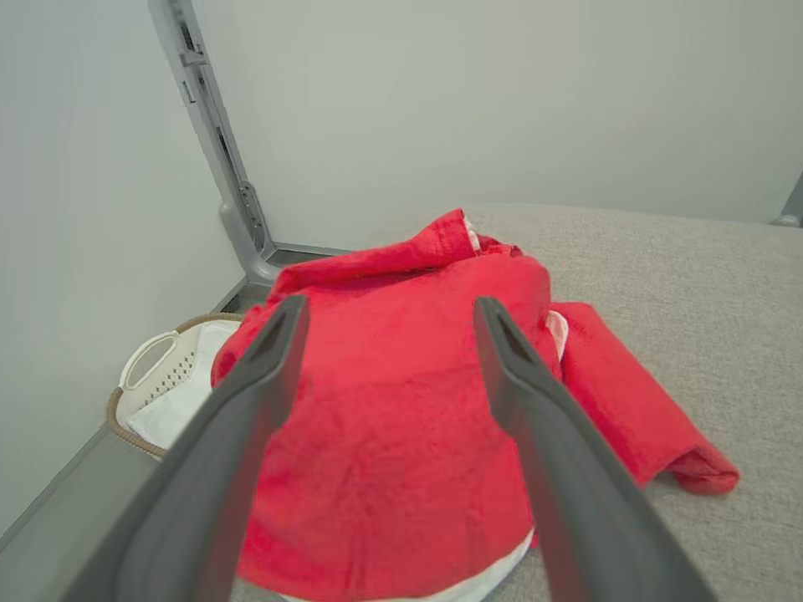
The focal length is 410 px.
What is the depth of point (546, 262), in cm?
34.2
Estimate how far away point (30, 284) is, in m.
0.49
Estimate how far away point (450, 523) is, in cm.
16.6
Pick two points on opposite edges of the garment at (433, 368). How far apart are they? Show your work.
True size ~ 18.2 cm
Opposite edges: (390, 245), (501, 560)
Apparent size = sqrt((501 - 390)**2 + (560 - 245)**2) = 334 px
